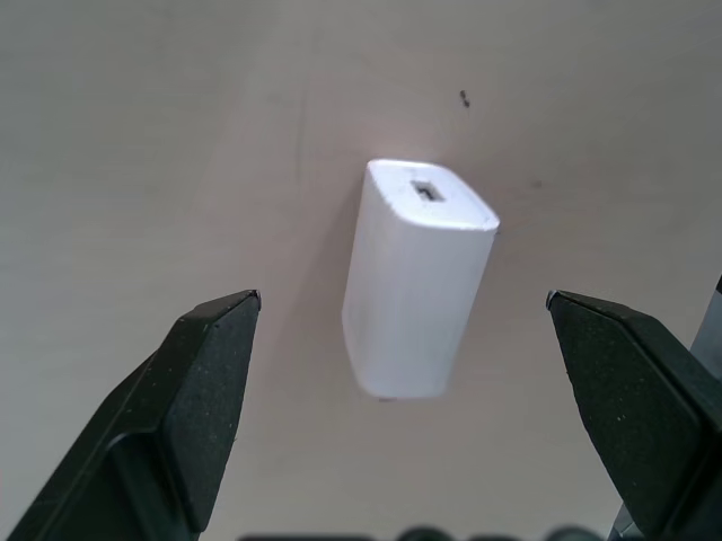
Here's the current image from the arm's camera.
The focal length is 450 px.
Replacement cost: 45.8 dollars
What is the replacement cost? The replacement cost is 45.8 dollars.
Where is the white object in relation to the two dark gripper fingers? The white object is on the pale surface, between the two dark gripper fingers.
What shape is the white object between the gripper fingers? It is a rectangular block with rounded corners.
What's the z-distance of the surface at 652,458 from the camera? The depth of the surface at 652,458 is 6.8 centimetres.
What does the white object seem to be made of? Smooth plastic
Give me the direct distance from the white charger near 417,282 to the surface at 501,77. From the white charger near 417,282 to the surface at 501,77 it is 5.9 centimetres.
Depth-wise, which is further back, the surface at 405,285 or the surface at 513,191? Of the surface at 405,285 and the surface at 513,191, the one with the larger depth is the surface at 513,191.
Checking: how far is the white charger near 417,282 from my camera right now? In camera coordinates, the white charger near 417,282 has a depth of 10.0 centimetres.
